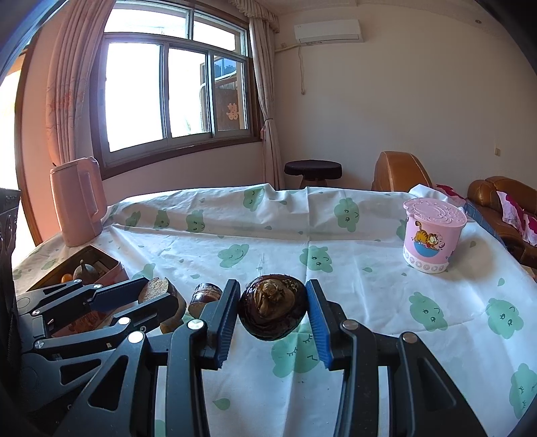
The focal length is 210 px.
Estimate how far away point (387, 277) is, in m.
0.24
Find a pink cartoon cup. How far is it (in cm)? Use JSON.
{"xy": [435, 223], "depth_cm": 19.7}
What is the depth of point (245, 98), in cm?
195.6
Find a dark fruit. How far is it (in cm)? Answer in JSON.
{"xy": [273, 304], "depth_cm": 10.0}
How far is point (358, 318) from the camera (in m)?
0.18
